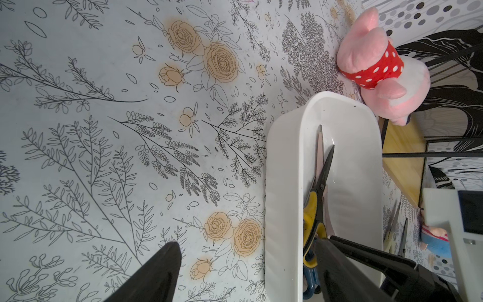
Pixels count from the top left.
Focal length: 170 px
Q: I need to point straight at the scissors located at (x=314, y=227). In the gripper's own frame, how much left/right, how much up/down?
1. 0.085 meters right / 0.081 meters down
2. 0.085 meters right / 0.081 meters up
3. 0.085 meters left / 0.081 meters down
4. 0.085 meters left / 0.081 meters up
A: 1.
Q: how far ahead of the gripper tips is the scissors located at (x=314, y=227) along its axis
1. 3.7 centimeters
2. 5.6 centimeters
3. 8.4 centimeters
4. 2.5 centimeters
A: 3.
